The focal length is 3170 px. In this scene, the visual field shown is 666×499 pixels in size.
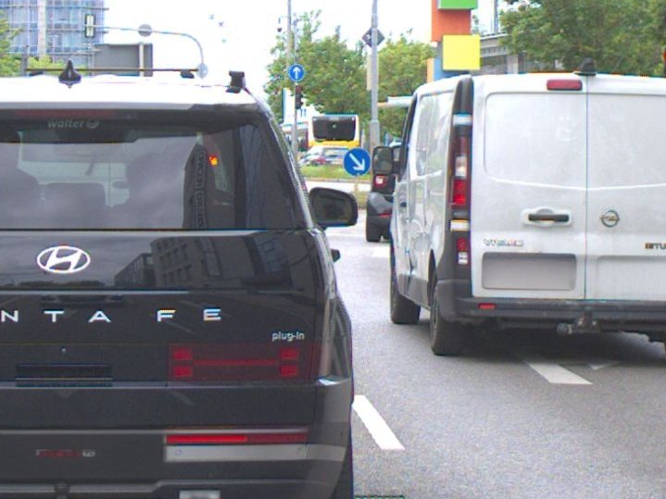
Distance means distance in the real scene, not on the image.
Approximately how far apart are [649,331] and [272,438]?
449 inches

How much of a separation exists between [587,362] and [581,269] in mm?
1035

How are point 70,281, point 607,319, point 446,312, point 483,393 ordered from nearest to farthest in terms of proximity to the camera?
1. point 70,281
2. point 483,393
3. point 607,319
4. point 446,312

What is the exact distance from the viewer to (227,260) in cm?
957

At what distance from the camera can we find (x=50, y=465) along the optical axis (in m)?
9.65

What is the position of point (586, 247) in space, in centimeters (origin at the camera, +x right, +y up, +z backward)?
(165, 1, -2076)

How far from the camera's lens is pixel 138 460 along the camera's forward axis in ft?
31.4

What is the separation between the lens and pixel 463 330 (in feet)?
71.2

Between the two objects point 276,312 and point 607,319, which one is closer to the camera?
point 276,312

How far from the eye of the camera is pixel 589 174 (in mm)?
20793

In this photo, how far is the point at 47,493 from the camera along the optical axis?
31.4 feet

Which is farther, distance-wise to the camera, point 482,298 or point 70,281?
point 482,298

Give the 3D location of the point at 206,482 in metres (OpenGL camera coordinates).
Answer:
(-0.38, -0.70, -9.58)

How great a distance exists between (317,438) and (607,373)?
11362mm

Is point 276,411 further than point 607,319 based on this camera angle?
No

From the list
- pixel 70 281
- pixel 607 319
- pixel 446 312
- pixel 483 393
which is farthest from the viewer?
pixel 446 312

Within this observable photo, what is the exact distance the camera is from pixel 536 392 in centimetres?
1915

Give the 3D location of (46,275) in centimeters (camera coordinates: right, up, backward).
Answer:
(-83, -8, -918)

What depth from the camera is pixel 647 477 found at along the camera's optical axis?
14.6 metres

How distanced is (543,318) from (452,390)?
5.11 ft

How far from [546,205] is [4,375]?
11.5 metres

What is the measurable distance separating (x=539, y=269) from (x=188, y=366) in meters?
11.2

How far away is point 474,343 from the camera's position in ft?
69.9
